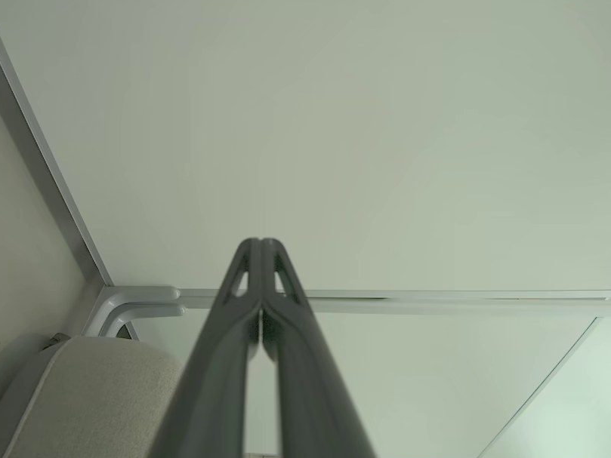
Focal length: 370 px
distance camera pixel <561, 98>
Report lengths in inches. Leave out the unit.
25.0

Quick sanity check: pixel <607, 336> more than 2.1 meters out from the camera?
no

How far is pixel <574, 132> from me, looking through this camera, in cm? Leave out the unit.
66.8

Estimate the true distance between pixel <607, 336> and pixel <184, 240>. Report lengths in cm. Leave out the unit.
101.1

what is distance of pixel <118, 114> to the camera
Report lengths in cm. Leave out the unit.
59.5

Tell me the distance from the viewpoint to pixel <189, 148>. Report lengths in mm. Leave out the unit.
639

